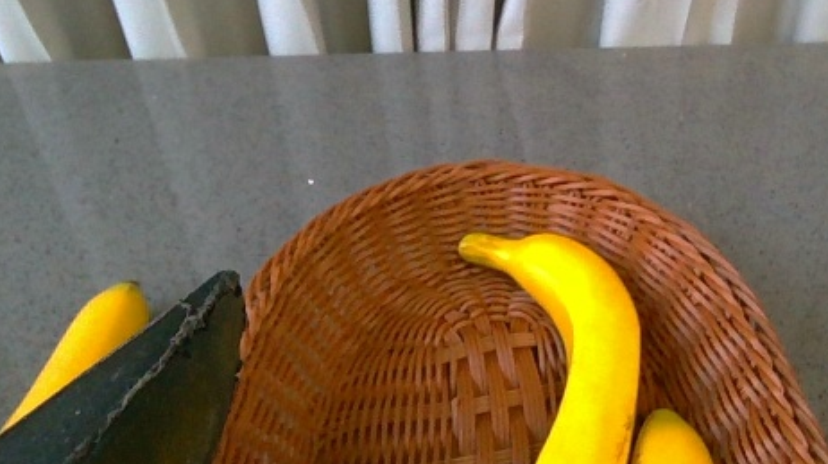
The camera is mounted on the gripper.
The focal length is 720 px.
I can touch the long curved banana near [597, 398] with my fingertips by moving 1.5 inches right, 6.6 inches down and 4.7 inches forward.
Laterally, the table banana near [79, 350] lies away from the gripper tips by 7.8 inches left.
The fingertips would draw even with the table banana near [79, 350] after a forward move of 6.4 inches.
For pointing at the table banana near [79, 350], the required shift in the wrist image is down.
